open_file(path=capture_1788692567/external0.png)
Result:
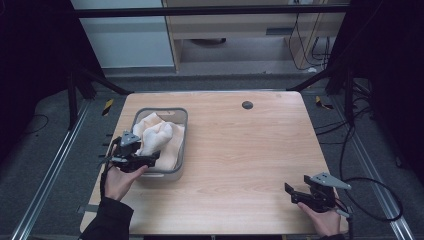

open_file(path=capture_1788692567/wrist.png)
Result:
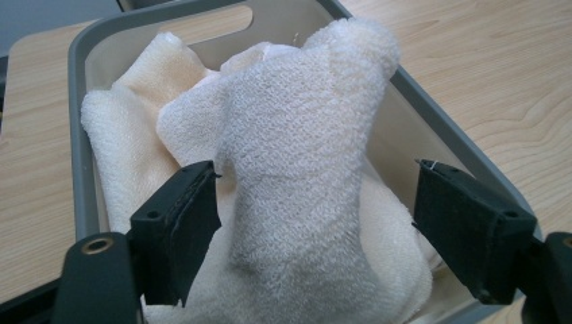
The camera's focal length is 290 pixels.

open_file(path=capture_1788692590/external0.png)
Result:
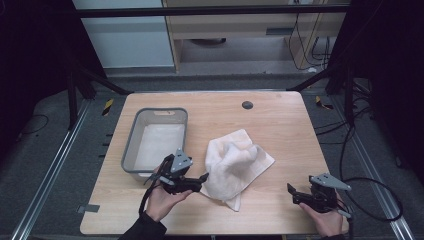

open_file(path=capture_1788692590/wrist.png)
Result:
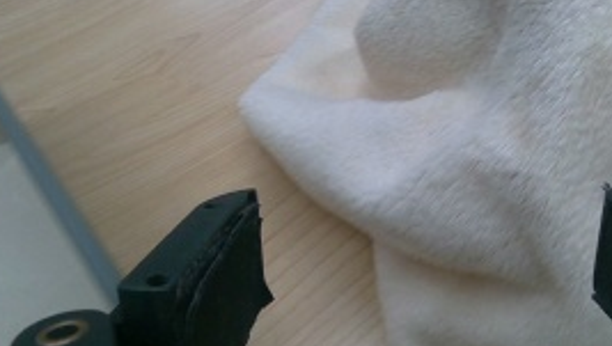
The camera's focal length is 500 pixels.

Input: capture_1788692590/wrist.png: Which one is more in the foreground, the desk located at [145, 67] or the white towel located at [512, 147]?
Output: The white towel.
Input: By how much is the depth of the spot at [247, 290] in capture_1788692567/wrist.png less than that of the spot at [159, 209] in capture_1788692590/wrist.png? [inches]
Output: 6.1 inches.
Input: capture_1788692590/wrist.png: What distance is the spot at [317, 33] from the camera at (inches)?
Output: About 11.9 inches.
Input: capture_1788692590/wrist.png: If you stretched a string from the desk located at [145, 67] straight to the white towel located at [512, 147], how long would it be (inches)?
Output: About 9.7 inches.
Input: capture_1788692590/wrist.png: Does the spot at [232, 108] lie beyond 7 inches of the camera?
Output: Yes.
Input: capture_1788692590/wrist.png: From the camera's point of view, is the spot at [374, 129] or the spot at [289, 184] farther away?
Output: The spot at [289, 184].
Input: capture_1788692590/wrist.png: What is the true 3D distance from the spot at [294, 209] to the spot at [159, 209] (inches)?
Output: About 2.7 inches.
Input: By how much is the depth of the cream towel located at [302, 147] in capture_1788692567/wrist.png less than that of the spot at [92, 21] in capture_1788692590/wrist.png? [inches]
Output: 10.8 inches.
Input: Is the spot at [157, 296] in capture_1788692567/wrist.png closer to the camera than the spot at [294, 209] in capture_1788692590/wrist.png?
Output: Yes.
